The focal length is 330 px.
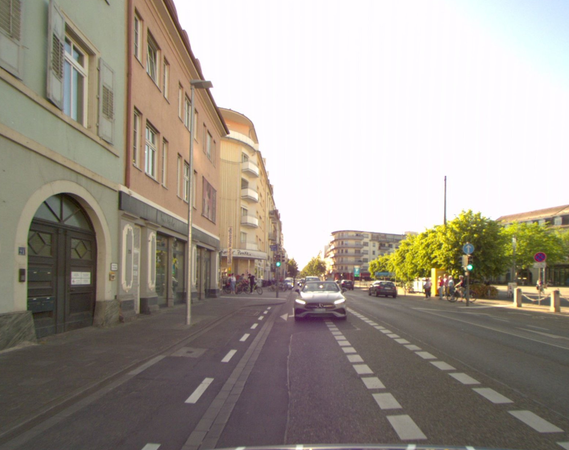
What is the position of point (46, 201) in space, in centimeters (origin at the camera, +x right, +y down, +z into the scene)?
(-489, -43, 727)

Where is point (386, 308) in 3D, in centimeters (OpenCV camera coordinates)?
(548, 444, 1700)

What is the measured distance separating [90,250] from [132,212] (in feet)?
6.48

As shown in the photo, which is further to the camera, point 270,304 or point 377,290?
point 377,290

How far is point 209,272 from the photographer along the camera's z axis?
21.3m

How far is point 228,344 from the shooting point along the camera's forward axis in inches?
310

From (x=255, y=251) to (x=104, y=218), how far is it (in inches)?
1120

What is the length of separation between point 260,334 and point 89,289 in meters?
4.73

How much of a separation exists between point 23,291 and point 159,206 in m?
6.68

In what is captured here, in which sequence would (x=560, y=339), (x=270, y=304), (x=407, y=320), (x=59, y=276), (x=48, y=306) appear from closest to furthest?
(x=48, y=306), (x=59, y=276), (x=560, y=339), (x=407, y=320), (x=270, y=304)

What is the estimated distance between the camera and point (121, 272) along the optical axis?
9810mm

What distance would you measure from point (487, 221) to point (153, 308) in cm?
2605

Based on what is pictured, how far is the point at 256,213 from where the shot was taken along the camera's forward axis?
1644 inches

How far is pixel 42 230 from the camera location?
7.42 meters

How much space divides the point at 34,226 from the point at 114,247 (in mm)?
2571

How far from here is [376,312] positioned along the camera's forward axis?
1481 cm

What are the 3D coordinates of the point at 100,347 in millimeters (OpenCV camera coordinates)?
(-3981, 2660, 7071)

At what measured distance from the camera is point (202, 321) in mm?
10781

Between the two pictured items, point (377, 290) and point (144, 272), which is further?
point (377, 290)

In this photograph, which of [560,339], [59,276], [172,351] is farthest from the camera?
[560,339]

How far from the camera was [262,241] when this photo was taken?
4843cm

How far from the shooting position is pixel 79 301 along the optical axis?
337 inches

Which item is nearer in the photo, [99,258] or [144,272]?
[99,258]
